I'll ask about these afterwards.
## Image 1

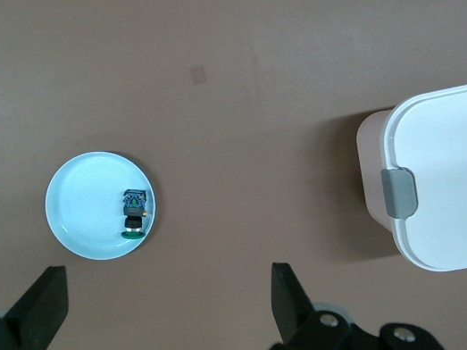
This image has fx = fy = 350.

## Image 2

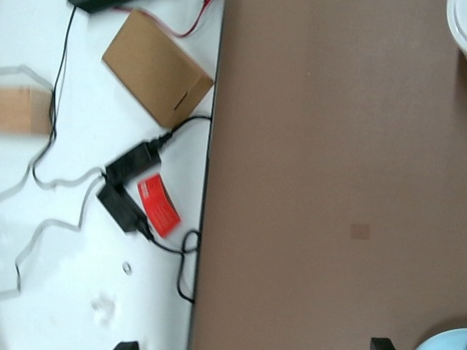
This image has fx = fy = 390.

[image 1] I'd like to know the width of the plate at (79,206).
I'd estimate 7.3 in.
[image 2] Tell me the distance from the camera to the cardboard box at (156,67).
Around 27.2 in.
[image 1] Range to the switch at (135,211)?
About 22.3 in.
